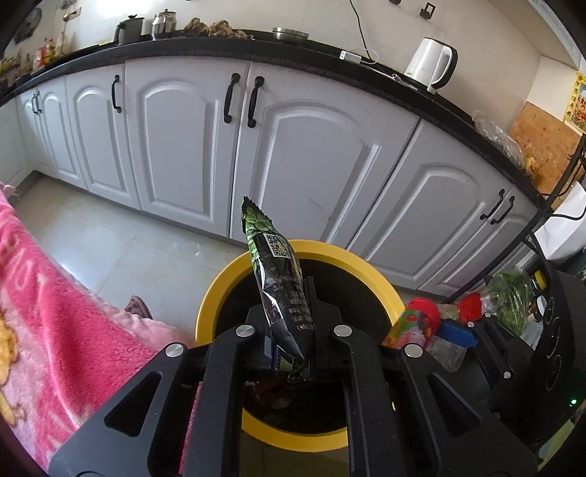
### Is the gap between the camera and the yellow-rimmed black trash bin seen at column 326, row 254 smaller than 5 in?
Nope

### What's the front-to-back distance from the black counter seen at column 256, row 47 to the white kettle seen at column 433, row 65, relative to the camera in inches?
Approx. 7.1 in

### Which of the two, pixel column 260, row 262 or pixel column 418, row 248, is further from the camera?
Pixel column 418, row 248

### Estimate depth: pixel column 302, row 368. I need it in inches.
Approx. 2.8 in

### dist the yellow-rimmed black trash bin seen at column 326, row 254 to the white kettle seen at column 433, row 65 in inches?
Approx. 31.8 in

